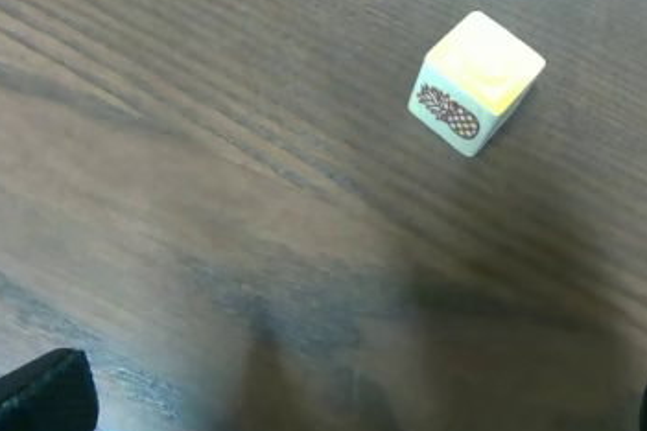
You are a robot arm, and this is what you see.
the cube @ x=480, y=70 vertical alignment error from the gripper's centerline, hand camera:
Up: 19 mm.
the cube @ x=480, y=70 depth along approach from the gripper tips:
108 mm.
lateral correction for the cube @ x=480, y=70:
Right.
